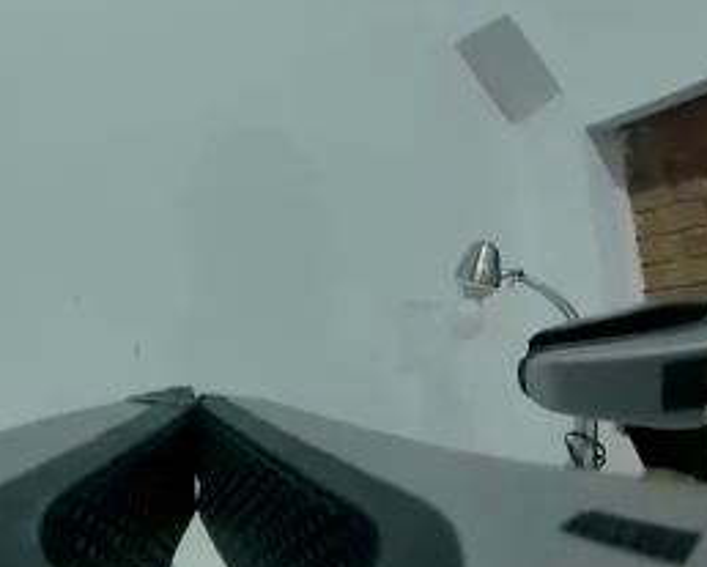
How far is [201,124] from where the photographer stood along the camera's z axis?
50.1 cm

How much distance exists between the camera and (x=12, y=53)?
1.103 ft

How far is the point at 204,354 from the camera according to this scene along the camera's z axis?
0.493 m

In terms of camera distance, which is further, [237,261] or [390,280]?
[390,280]

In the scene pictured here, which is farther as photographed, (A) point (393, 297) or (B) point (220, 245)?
(A) point (393, 297)

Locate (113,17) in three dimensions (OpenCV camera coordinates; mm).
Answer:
(-306, -365, 422)

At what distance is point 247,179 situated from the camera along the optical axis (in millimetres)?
541

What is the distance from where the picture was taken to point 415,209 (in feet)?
2.435

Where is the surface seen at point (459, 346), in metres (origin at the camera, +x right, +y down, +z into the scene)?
(0.188, 0.112, 0.787)

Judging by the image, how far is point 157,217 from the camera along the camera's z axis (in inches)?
18.09

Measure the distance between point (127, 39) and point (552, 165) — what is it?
0.879 metres

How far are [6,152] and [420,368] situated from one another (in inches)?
27.05

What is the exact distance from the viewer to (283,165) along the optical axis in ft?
1.901

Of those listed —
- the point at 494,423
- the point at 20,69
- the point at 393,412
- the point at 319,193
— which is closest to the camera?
the point at 20,69

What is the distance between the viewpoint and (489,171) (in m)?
0.902

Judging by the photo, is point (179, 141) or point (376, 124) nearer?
point (179, 141)

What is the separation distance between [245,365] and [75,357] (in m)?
0.213

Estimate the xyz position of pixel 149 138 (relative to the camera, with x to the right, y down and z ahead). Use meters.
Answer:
(-0.250, -0.182, 0.454)

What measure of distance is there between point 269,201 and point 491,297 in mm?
505

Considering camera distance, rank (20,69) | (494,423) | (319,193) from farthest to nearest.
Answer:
(494,423)
(319,193)
(20,69)

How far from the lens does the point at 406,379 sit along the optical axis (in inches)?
27.63

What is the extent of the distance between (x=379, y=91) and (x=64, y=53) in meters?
0.537

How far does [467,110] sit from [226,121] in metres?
0.575
